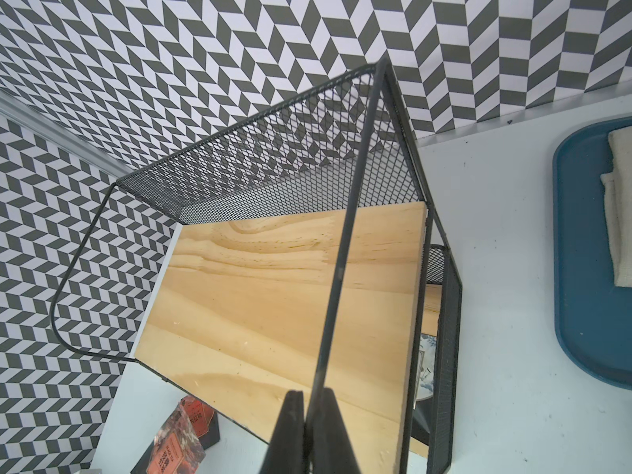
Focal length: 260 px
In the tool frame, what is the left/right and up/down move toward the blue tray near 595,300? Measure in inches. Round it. Shift 10 inches to the right and 2 inches down.
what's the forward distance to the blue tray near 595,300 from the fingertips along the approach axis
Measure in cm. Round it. Around 12 centimetres to go.
